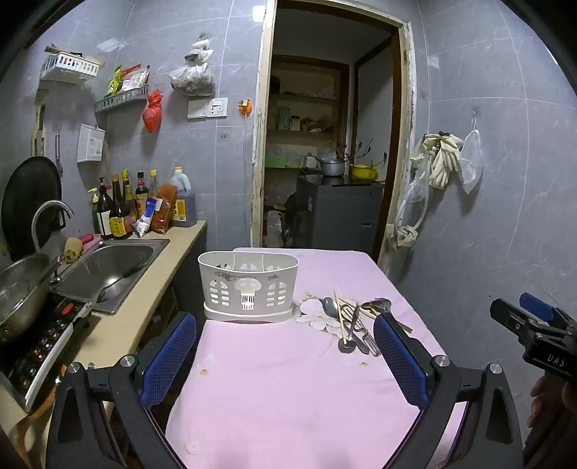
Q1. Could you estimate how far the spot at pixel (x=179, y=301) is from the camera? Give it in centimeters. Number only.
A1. 111.7

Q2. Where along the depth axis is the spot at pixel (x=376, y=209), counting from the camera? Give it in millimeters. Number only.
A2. 1439

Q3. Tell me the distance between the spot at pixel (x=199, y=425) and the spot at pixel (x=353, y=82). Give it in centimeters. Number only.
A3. 247.9

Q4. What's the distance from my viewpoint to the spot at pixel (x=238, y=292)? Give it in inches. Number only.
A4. 15.4

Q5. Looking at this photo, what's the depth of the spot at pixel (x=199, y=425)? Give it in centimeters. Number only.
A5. 21.9

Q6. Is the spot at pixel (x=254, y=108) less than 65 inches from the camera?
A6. Yes

